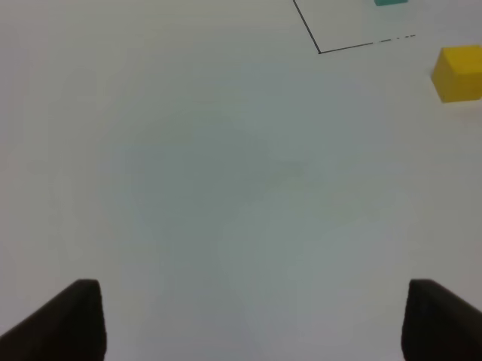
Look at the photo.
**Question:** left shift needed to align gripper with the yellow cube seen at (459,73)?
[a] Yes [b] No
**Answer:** b

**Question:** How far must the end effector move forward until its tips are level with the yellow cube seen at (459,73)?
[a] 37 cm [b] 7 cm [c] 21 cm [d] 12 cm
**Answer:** a

